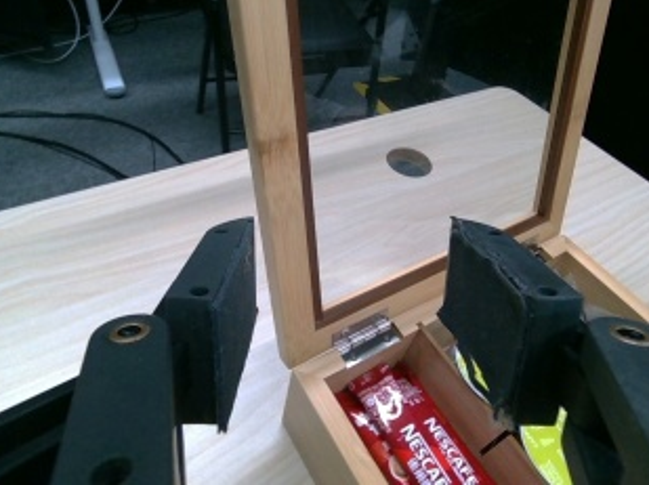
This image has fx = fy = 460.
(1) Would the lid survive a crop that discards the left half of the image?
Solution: yes
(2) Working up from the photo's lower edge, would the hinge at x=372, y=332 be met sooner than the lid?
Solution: yes
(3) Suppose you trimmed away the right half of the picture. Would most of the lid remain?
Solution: no
